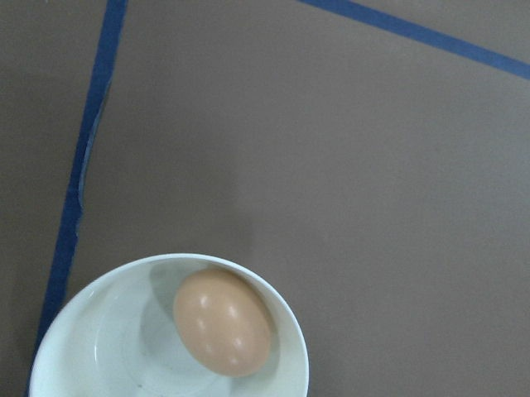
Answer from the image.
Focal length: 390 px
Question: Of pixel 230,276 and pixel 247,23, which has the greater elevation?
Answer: Pixel 230,276

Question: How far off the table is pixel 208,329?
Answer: 4.0 cm

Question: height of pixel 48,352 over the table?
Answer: 3.8 cm

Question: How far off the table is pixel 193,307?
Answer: 3.5 cm

